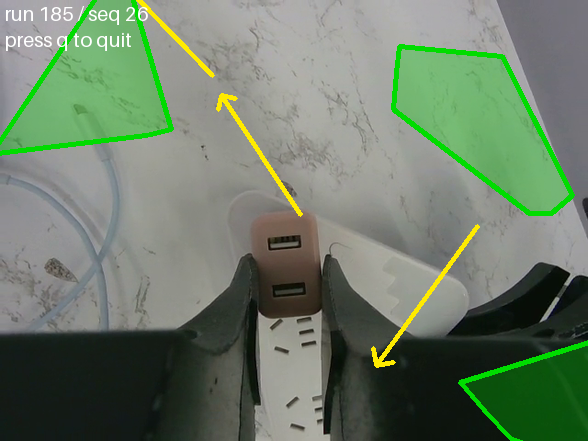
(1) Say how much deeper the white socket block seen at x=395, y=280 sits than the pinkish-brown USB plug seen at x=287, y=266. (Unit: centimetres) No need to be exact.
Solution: 6
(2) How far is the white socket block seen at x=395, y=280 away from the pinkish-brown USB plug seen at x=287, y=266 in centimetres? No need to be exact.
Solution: 8
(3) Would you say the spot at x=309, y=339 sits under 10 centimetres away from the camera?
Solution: no
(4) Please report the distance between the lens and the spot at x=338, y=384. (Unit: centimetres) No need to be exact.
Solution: 9
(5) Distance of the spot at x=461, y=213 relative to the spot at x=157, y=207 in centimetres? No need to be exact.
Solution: 23
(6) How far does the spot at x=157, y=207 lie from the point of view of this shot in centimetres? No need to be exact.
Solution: 19
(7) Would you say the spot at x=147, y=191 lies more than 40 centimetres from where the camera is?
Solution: no
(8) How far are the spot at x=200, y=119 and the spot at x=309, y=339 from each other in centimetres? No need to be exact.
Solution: 15
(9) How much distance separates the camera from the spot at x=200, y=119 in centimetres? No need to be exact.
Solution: 20
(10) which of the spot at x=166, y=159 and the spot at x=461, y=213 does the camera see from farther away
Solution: spot at x=461, y=213
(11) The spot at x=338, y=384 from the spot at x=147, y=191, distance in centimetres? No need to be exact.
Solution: 15
